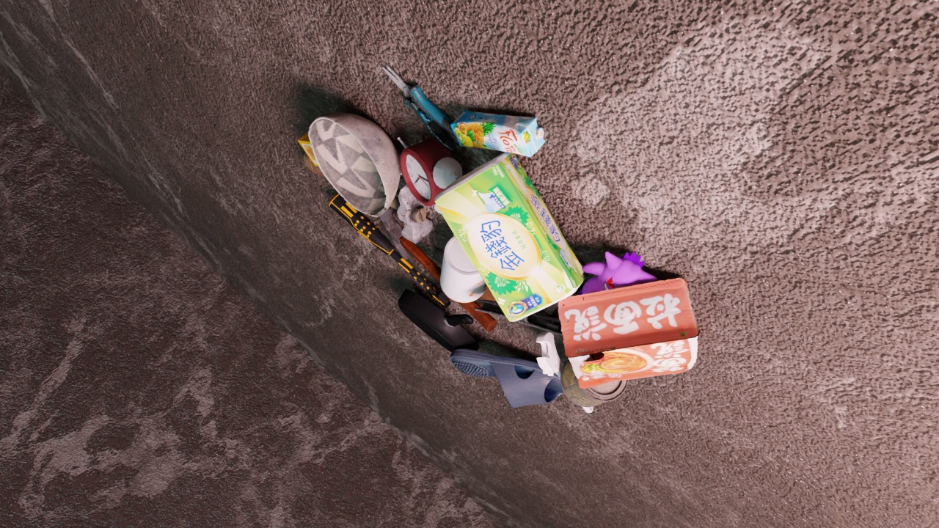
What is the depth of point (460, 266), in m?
1.090
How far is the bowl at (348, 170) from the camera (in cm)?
107.1
